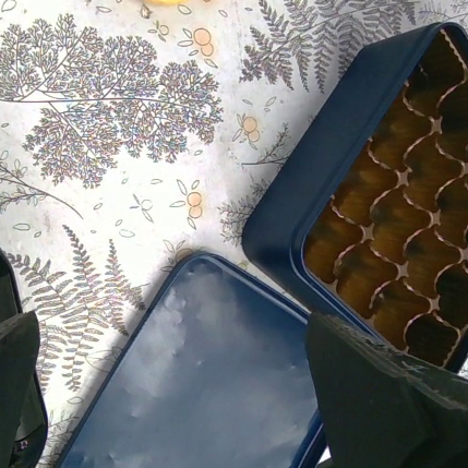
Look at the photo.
The along-axis distance from the fingertips to the blue lid located at (196, 446) works out to 0.032 m.
Aligning the TCP with the blue lid located at (196, 446) requires a shift to the right.
